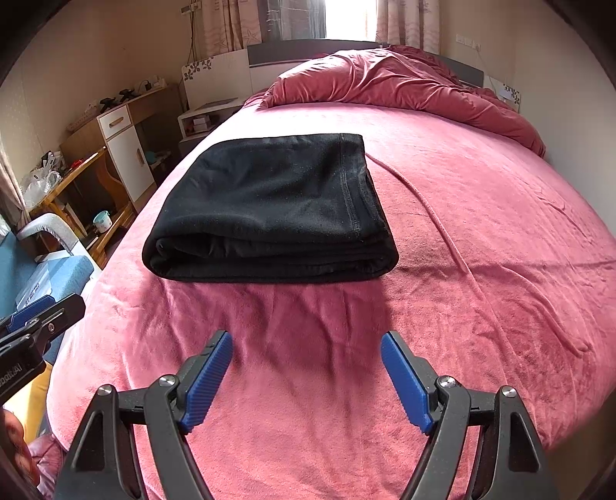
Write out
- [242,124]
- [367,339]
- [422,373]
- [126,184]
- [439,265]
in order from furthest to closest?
[126,184], [242,124], [439,265], [367,339], [422,373]

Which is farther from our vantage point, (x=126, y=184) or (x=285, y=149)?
(x=126, y=184)

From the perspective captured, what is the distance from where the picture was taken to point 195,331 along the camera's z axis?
0.23 metres

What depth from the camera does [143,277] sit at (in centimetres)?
28.3

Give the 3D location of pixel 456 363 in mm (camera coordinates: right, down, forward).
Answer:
(149, 95, 186)

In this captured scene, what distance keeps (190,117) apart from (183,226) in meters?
1.74

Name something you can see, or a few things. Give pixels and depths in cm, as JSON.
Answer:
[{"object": "pants", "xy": [270, 204], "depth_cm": 25.6}]

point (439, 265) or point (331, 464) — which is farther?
point (439, 265)

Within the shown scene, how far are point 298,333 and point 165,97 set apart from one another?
87.26 inches

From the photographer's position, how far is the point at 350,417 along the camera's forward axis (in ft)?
0.56

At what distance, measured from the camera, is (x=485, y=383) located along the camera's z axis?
0.543ft

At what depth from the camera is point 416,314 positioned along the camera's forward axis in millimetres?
227

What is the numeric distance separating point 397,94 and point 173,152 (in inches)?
70.16

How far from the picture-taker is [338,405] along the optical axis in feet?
0.58

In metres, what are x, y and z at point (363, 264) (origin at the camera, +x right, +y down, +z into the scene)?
(0.060, -0.003, 0.237)

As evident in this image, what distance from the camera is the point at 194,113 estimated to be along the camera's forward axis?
1319mm

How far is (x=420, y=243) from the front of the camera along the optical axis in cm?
27.5

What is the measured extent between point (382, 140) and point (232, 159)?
1.341ft
